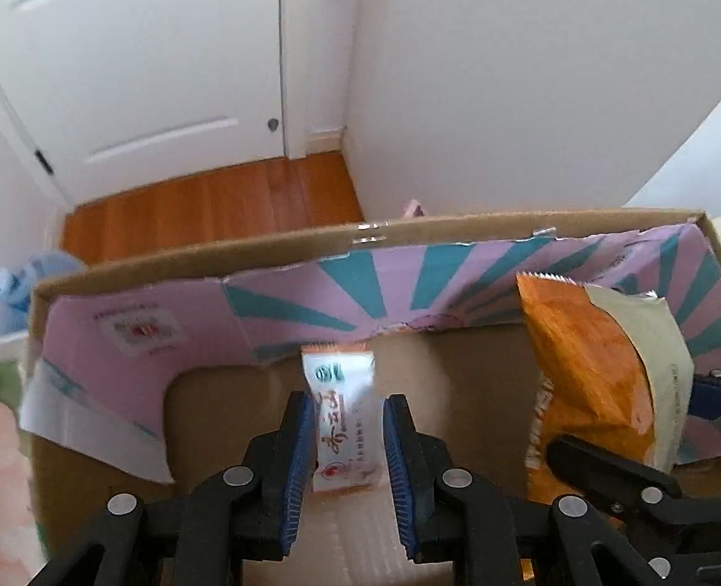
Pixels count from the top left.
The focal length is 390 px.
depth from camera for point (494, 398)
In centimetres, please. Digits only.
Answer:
19.4
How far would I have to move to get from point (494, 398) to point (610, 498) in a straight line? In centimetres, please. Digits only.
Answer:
10.4
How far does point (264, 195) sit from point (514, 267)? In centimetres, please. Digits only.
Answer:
108.2
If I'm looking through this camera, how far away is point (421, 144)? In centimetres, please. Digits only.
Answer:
67.4
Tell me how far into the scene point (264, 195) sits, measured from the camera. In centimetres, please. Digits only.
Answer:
112.9
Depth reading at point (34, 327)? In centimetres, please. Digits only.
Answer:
8.6
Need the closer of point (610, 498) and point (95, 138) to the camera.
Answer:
point (610, 498)
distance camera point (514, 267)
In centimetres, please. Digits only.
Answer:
14.8
